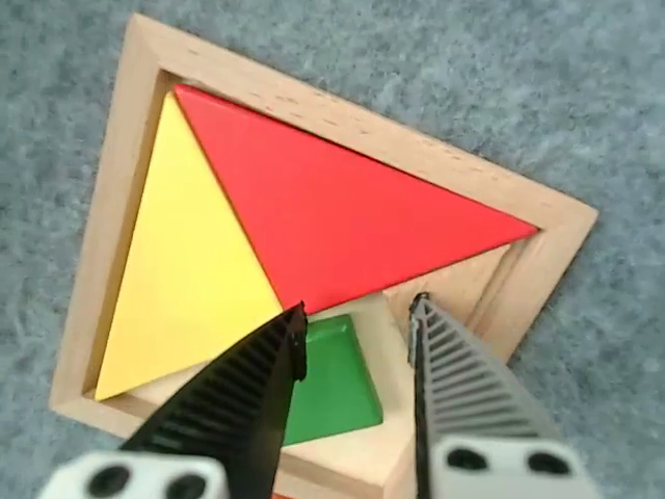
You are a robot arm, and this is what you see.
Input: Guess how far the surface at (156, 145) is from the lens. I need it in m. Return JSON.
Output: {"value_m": 0.117}
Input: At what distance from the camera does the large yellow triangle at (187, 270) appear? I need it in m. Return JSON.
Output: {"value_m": 0.128}
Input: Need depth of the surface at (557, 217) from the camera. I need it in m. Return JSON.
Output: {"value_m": 0.115}
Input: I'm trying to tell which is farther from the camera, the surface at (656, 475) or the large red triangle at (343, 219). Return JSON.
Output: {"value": "surface at (656, 475)"}
